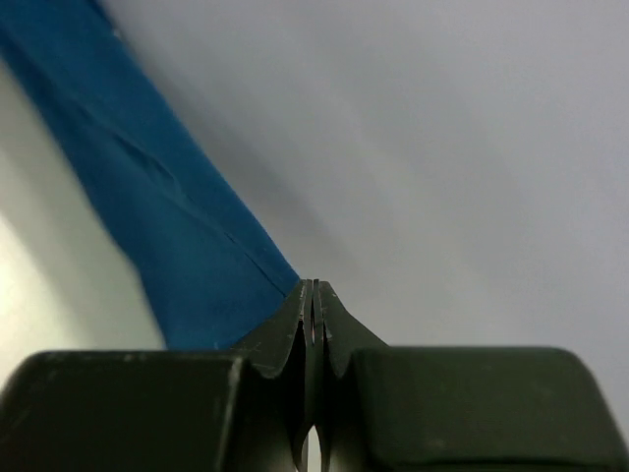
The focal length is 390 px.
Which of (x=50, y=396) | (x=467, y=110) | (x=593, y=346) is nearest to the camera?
(x=50, y=396)

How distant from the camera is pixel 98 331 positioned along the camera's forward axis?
32.0 cm

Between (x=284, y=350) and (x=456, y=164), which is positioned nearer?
(x=284, y=350)

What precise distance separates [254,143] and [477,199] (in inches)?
9.20

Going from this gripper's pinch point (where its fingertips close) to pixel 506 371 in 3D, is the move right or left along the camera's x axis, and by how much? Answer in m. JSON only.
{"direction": "right", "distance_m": 0.016}

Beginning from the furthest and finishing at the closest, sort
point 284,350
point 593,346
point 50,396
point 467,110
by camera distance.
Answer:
point 593,346, point 467,110, point 284,350, point 50,396

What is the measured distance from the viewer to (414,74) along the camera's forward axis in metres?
0.29

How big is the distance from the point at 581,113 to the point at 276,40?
0.25 m

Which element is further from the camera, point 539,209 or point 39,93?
point 39,93

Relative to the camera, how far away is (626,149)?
0.24 m

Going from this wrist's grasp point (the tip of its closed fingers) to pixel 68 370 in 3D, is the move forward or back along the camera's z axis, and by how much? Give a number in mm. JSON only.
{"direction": "back", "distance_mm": 116}

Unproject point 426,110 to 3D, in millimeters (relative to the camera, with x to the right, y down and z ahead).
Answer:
(90, -97, 303)

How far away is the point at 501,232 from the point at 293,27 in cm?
24.7

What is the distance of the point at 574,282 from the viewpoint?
304 millimetres

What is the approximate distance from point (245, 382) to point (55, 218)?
0.36 meters

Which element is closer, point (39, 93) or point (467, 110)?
point (467, 110)

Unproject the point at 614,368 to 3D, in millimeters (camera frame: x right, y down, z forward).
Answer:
(255, 112, 321)

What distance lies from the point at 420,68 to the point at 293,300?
24.2 cm

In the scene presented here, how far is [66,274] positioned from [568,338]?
43.0 centimetres

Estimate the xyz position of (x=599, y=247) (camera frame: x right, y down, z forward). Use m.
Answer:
(0.212, 0.009, 0.282)

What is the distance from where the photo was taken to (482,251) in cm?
33.6

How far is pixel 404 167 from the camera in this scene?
33.7cm

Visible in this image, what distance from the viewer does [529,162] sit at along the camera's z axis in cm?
28.0

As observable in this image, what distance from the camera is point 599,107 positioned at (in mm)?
242

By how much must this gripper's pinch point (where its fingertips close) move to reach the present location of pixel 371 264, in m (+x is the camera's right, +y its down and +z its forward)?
(0.065, 0.011, 0.265)

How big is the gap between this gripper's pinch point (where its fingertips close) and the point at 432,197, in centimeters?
22.2

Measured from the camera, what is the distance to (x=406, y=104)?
30.9 centimetres
